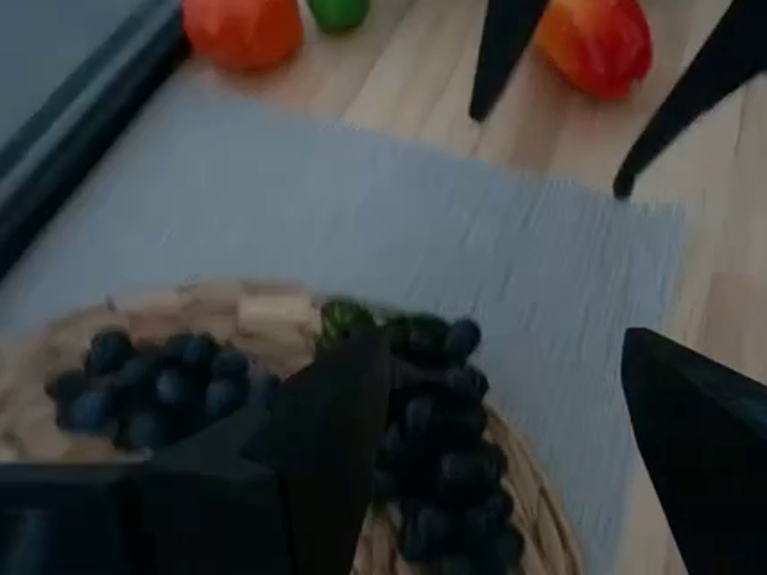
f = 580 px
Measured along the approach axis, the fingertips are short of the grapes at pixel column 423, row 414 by 9.8 centimetres.
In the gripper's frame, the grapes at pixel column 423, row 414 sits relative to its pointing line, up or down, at 8.1 centimetres down.
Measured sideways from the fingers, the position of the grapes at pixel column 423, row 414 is 2.6 centimetres left.
